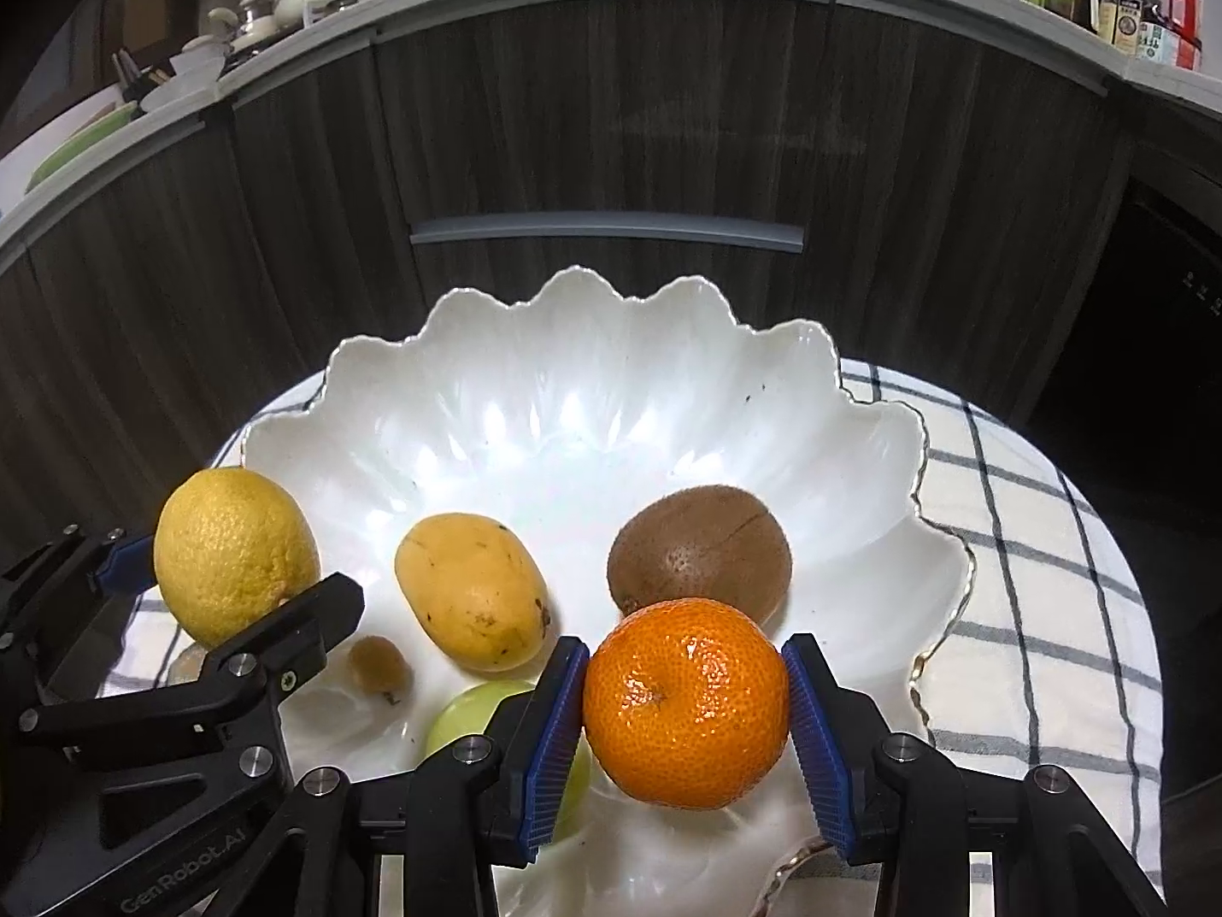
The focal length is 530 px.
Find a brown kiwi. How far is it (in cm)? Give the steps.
Position in the image: (711, 540)
Endpoints: (612, 546), (790, 556)
Apparent span = √((790 - 612)² + (556 - 546)²) = 178 px
Physical span ≈ 5.9 cm
Distance = focal length × physical span / apparent span = 530 × 5.9 / 178 = 17.6 cm
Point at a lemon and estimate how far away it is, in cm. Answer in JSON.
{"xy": [237, 552], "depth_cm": 9.5}
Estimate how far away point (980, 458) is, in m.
0.27
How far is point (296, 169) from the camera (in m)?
0.54
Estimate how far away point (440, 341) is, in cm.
23.7
